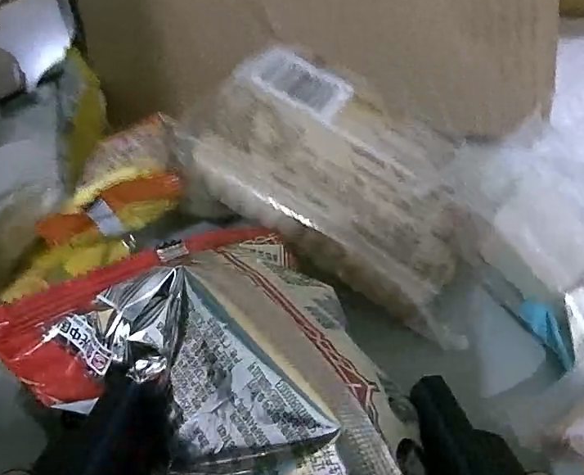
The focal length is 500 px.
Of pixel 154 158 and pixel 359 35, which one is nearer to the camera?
pixel 154 158

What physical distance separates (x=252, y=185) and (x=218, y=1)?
0.122m

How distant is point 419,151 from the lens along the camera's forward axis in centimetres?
20.3

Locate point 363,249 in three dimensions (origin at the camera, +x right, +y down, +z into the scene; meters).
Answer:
(0.025, 0.004, 0.172)

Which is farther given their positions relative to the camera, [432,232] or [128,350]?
[432,232]

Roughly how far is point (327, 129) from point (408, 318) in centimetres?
8.1

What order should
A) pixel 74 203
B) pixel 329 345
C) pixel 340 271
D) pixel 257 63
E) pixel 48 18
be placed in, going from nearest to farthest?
pixel 329 345 < pixel 340 271 < pixel 74 203 < pixel 257 63 < pixel 48 18

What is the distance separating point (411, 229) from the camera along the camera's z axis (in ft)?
0.591

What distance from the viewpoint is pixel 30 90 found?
0.447 m

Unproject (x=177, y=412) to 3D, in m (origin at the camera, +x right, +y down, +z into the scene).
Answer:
(-0.025, 0.038, 0.103)

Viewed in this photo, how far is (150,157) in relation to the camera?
20.0 centimetres

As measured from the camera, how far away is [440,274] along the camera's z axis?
17.3cm

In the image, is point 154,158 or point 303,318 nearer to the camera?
point 303,318

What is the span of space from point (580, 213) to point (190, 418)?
0.141 metres

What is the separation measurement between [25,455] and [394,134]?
0.666 feet

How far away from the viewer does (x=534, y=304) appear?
5.90 inches

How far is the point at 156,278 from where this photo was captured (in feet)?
0.410

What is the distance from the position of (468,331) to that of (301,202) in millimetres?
76

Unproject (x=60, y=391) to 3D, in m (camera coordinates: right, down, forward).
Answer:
(-0.061, 0.040, 0.118)

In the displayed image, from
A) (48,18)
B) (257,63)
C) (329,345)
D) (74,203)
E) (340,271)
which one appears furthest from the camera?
(48,18)

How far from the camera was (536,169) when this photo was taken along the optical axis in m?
0.167

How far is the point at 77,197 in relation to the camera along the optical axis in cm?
19.5

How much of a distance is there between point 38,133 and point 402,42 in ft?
1.039
